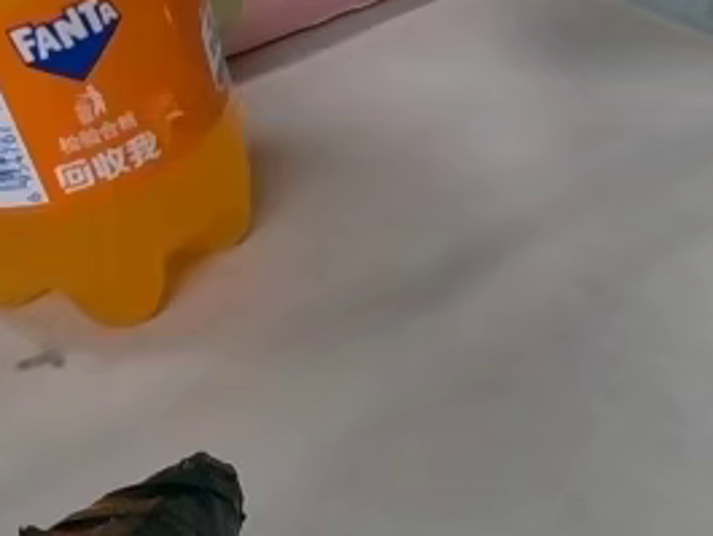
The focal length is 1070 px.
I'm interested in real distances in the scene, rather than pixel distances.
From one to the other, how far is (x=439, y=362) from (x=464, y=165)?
59 mm

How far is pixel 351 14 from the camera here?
0.946 feet

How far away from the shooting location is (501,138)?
9.52 inches

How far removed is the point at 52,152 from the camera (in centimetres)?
18.8

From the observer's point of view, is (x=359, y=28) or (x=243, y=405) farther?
(x=359, y=28)

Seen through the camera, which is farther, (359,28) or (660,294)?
(359,28)

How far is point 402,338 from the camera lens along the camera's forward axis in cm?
19.8

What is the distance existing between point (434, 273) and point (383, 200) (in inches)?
1.04

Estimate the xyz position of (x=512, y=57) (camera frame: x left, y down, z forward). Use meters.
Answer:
(-0.039, -0.050, 0.265)

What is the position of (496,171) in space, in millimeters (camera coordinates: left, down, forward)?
(-31, -21, 233)

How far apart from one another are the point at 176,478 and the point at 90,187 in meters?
0.109

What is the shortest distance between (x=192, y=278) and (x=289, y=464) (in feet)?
0.181

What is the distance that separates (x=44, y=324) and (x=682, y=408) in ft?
0.399

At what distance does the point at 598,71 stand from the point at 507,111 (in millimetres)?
27

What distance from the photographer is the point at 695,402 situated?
6.90 inches

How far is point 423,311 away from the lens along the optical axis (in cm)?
20.3

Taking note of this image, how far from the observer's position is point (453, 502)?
167 millimetres

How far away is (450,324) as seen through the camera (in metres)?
0.199

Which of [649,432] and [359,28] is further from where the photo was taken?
[359,28]

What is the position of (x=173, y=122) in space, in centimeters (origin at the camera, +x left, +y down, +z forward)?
(3.1, -2.5, 19.7)

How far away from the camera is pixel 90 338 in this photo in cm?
20.9
